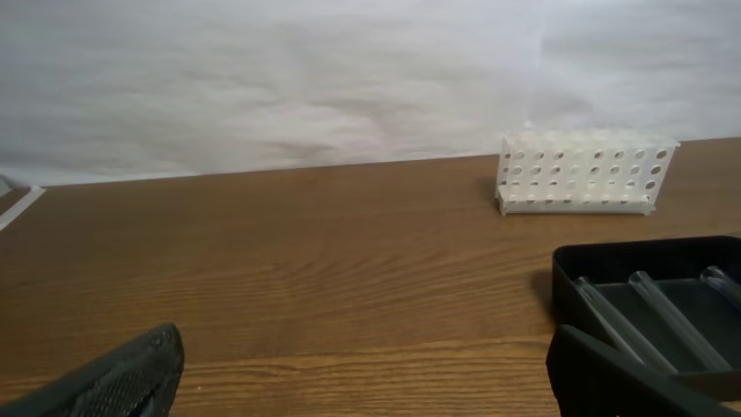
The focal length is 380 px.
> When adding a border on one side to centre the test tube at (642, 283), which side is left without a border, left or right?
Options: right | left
left
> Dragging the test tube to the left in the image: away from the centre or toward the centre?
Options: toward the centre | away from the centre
toward the centre
